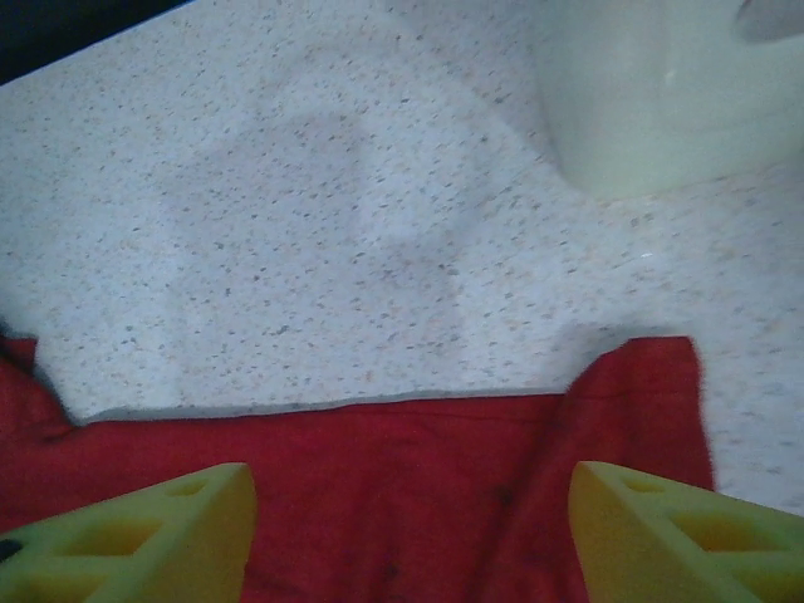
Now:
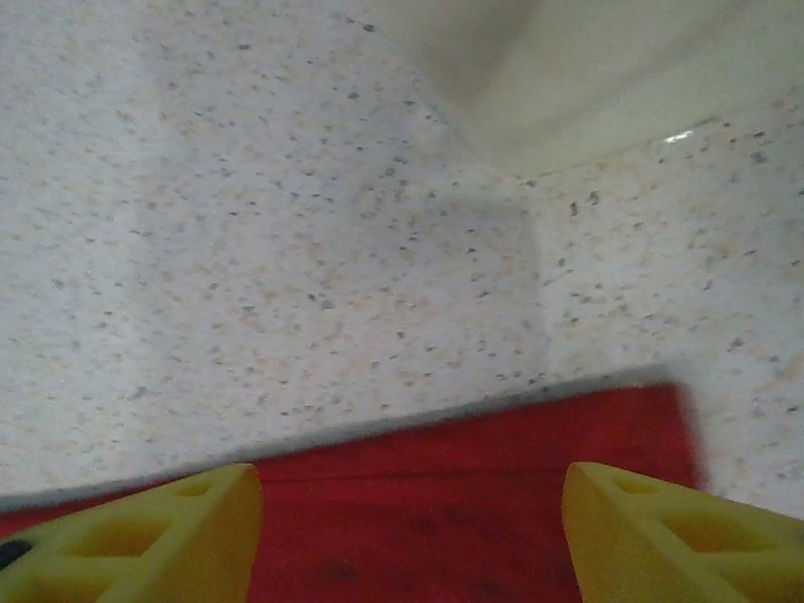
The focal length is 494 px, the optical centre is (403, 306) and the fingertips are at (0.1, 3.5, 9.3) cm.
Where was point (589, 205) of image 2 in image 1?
[645, 220]
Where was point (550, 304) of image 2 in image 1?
[617, 280]
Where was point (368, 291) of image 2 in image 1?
[487, 264]
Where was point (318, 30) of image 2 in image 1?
[461, 98]
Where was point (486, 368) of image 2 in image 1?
[571, 319]
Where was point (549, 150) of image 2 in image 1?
[622, 183]
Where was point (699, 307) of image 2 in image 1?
[714, 286]
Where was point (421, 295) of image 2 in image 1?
[526, 269]
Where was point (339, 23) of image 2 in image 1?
[477, 95]
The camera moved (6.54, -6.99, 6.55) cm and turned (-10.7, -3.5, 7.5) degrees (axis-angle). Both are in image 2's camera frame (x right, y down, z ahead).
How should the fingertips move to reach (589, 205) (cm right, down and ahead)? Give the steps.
Match in image 1: (645, 220)
Lens distortion: small
With the camera's turn undone = (645, 220) rotated by (10.7, 3.5, -7.5) degrees = (679, 79)
Disparity in y = 79 - 205 = -126 px
Pixels from centre = 79 - 306 = -227 px
Depth = (focal length × move down - pixels from centre × move ahead) / disparity = (494 × (-6.99) - (-227) × 6.55) / (-126) = (-3453.06 - (-1486.85)) / (-126) = -1966.21 / (-126) = 15.6 cm
Right of the camera = (x - centre x) × depth / focal length = (589 - 403) × 15.6 / 494 = 5.9 cm
Down from the camera = (y - centre y) × depth / focal length = (205 - 306) × 15.6 / 494 = -3.2 cm
From the fingertips = (right, down, depth) - fingertips = (5.9, -3.2, 15.6) - (0.1, 3.5, 9.3) = (5.8, -6.7, 6.3) cm
Between the fingers? no
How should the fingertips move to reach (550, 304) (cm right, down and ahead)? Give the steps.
Match in image 1: (617, 280)
Lens distortion: small
With the camera's turn undone = (617, 280) rotated by (10.7, 3.5, -7.5) degrees = (650, 151)
Disparity in y = 151 - 304 = -153 px
Pixels from centre = 151 - 306 = -155 px
Depth = (focal length × move down - pixels from centre × move ahead) / disparity = (494 × (-6.99) - (-155) × 6.55) / (-153) = (-3453.06 - (-1015.25)) / (-153) = -2437.81 / (-153) = 15.9 cm
Right of the camera = (x - centre x) × depth / focal length = (550 - 403) × 15.9 / 494 = 4.7 cm
Down from the camera = (y - centre y) × depth / focal length = (304 - 306) × 15.9 / 494 = -0.1 cm
From the fingertips = (right, down, depth) - fingertips = (4.7, -0.1, 15.9) - (0.1, 3.5, 9.3) = (4.6, -3.6, 6.6) cm
Between the fingers? no
